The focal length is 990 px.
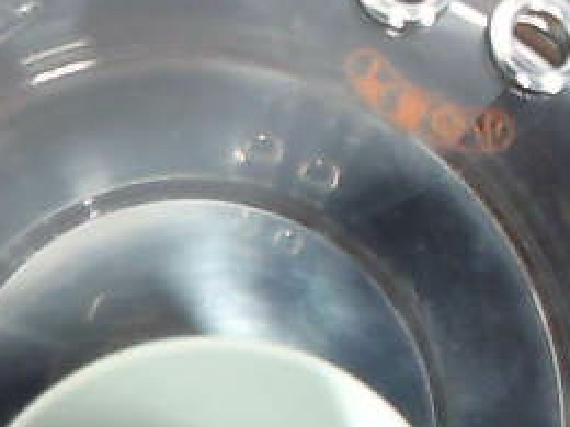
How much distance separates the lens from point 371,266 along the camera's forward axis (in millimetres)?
261

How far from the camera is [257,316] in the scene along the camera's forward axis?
0.840ft

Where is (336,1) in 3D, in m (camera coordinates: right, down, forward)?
(0.008, -0.033, 0.164)

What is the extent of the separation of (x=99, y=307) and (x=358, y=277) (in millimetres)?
68

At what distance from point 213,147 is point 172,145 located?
1.0cm

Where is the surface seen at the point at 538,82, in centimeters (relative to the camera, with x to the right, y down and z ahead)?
(3.8, -1.9, 15.5)

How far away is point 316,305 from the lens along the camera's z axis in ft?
0.851

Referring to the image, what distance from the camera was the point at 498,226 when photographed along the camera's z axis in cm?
24.3

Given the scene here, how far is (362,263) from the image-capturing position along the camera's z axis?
0.856 feet

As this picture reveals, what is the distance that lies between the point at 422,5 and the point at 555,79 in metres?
0.023

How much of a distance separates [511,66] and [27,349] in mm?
149

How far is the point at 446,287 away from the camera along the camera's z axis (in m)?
0.258

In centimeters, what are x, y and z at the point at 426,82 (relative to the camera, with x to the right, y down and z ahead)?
(2.2, -2.0, 15.8)

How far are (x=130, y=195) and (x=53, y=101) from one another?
4.2 cm

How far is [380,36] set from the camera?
0.157m

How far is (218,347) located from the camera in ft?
0.403

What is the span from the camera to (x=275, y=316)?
25.7 cm
